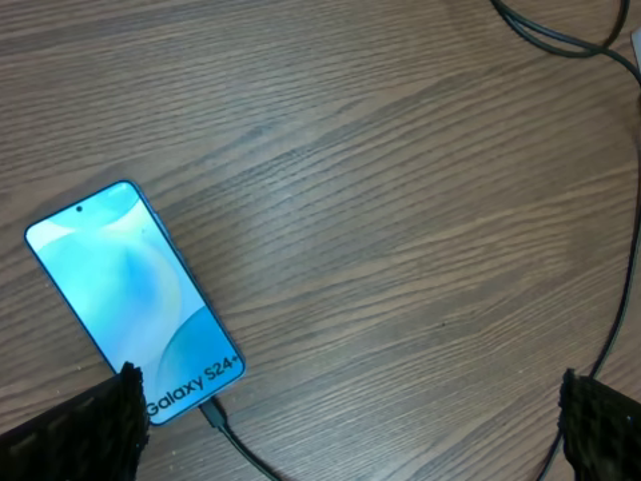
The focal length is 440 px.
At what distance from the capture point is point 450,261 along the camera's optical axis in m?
0.35

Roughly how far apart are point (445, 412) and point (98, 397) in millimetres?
331

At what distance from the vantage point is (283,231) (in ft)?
1.07

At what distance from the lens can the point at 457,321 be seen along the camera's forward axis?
1.169 feet

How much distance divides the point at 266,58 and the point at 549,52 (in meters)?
0.25

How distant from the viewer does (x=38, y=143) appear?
0.29 m

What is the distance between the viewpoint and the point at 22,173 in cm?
29.4

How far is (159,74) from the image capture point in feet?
1.01

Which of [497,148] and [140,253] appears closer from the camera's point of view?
[140,253]

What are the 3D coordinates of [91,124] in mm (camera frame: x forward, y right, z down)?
(301, -152, -77)

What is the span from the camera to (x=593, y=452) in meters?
0.08

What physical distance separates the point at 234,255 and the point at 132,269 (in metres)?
0.07

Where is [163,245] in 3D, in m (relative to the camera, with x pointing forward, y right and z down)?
(0.302, -0.105, 0.003)

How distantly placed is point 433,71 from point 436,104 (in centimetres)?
2.7

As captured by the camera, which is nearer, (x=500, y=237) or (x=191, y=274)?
(x=191, y=274)

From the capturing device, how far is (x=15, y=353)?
29.5cm

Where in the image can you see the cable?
(630, 269)

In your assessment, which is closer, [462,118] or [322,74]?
[322,74]
